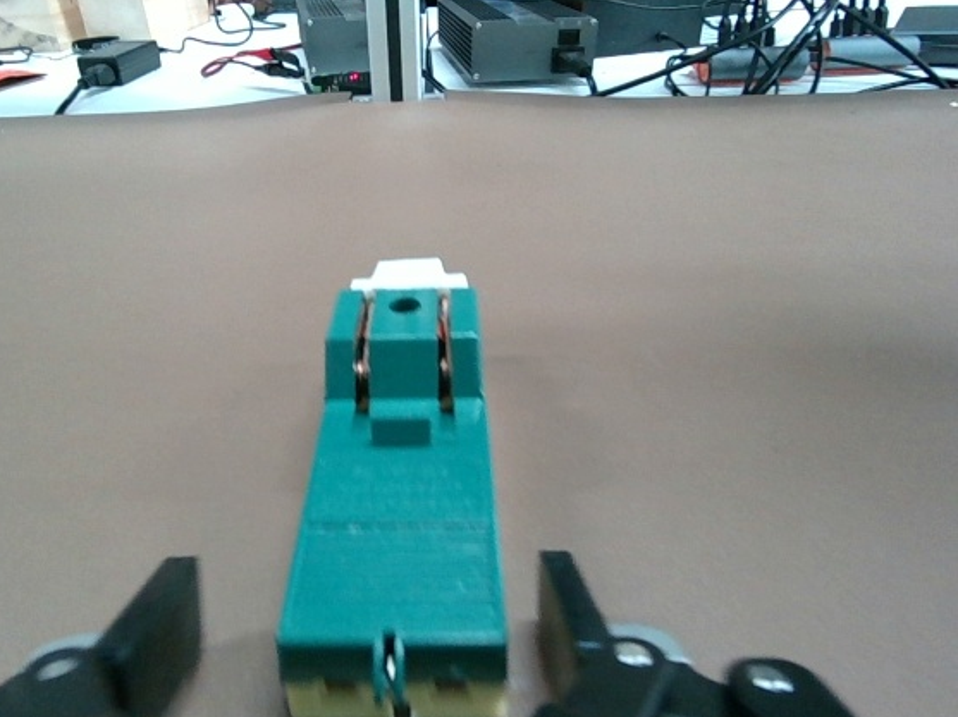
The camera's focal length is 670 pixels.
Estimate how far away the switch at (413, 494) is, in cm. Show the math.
Real size ~ 4.0 cm
Edges: (307, 494), (494, 494)
Size in the image = 494 - 307 = 187 px
Distance = focal length * real size / size in the image = 670 * 4.0 / 187 = 14.3 cm
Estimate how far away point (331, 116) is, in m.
0.527
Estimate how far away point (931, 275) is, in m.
0.279
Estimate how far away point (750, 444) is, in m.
0.196
